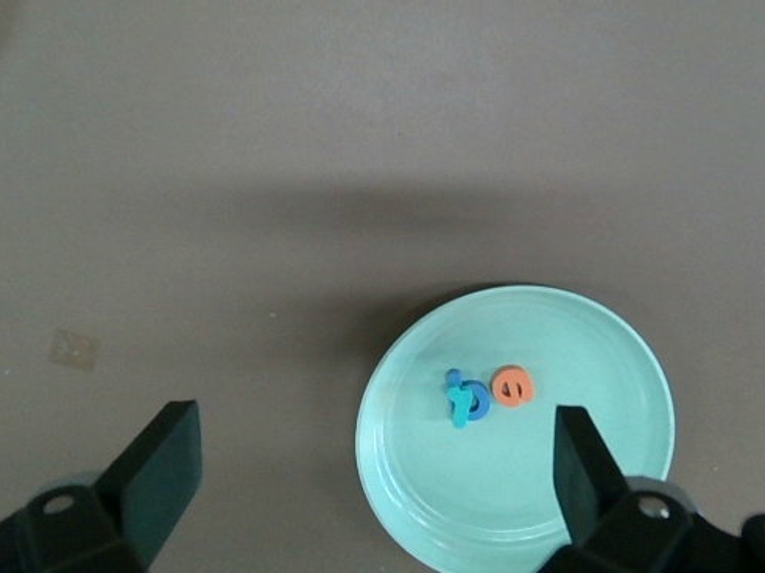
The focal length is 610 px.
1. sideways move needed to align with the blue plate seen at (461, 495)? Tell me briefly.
About 3.8 cm right, I think.
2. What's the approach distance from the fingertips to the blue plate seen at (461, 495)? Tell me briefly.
21.0 cm along the approach axis.
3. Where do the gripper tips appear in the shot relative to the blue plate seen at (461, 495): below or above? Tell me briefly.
In the shot, the gripper tips are above the blue plate seen at (461, 495).
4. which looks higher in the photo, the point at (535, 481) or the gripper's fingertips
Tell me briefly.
In the photo, the gripper's fingertips appear higher than the point at (535, 481).
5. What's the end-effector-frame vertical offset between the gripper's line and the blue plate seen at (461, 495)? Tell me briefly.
A correction of 15.7 cm down.
